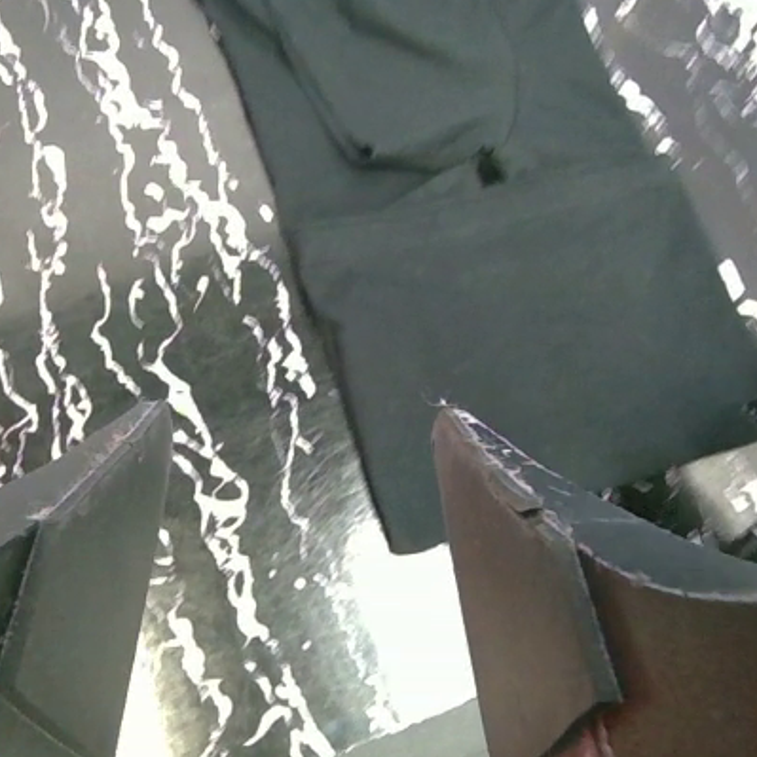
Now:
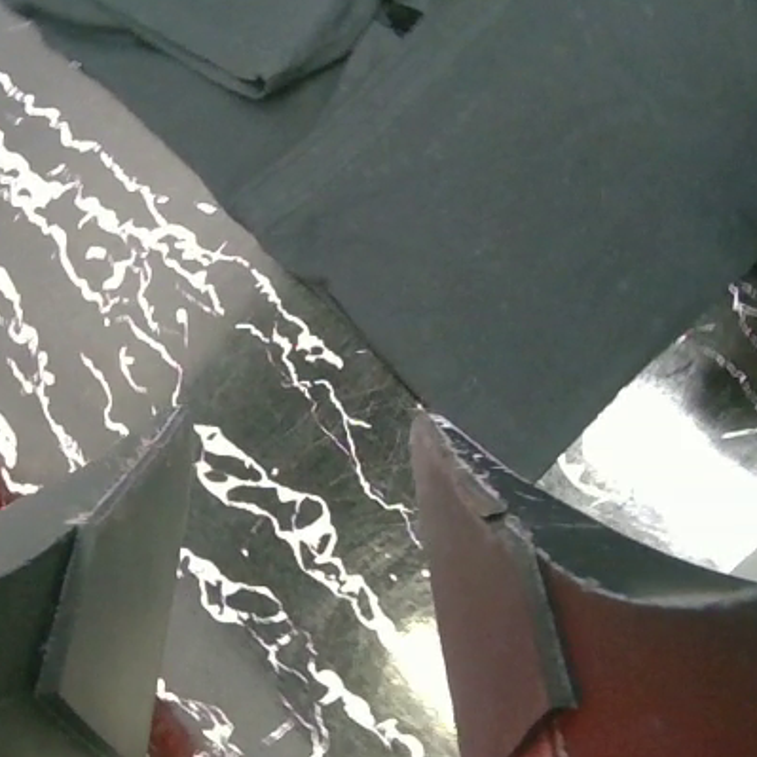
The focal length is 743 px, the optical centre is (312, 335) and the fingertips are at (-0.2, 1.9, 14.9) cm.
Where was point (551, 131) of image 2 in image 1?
[548, 315]
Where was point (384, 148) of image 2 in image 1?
[427, 256]
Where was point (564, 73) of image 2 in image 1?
[577, 281]
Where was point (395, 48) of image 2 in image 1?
[474, 189]
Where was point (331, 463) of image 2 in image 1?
[266, 464]
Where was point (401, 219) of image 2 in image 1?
[415, 314]
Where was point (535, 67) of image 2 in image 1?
[561, 266]
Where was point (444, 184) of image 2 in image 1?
[458, 308]
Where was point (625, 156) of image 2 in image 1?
[587, 361]
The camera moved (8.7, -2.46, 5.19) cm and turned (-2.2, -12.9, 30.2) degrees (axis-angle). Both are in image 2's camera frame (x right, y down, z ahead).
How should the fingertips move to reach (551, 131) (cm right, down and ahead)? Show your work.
Match in image 1: (548, 315)
Lens distortion: small
Without the rotation = (548, 315) rotated by (2.2, 12.9, -30.2) degrees = (687, 110)
Disparity in x = 687 - 551 = 136 px
Pixels from centre = 687 - 312 = 375 px
Depth = (focal length * move right - pixels from centre * move ahead) / disparity = (743 * 8.7 - 375 * 5.19) / 136 = (6464.1 - 1946.25) / 136 = 4517.85 / 136 = 33.2 cm
Right of the camera = (x - centre x) * depth / focal length = (551 - 312) * 33.2 / 743 = 10.7 cm
Down from the camera = (y - centre y) * depth / focal length = (131 - 335) * 33.2 / 743 = -9.1 cm
Offset = (right, down, depth) - fingertips = (10.7, -9.1, 33.2) - (-0.2, 1.9, 14.9) = (10.9, -11.0, 18.3) cm
If I closed now, would that point be between the fingertips? no
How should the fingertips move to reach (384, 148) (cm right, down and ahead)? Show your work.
Match in image 1: (427, 256)
Lens distortion: small
Without the rotation = (427, 256) rotated by (2.2, 12.9, -30.2) degrees = (533, 128)
Disparity in x = 533 - 384 = 149 px
Pixels from centre = 533 - 312 = 221 px
Depth = (focal length * move right - pixels from centre * move ahead) / disparity = (743 * 8.7 - 221 * 5.19) / 149 = (6464.1 - 1146.99) / 149 = 5317.11 / 149 = 35.7 cm
Right of the camera = (x - centre x) * depth / focal length = (384 - 312) * 35.7 / 743 = 3.5 cm
Down from the camera = (y - centre y) * depth / focal length = (148 - 335) * 35.7 / 743 = -9.0 cm
Offset = (right, down, depth) - fingertips = (3.5, -9.0, 35.7) - (-0.2, 1.9, 14.9) = (3.7, -10.9, 20.8) cm
If I closed now, would that point be between the fingertips? no
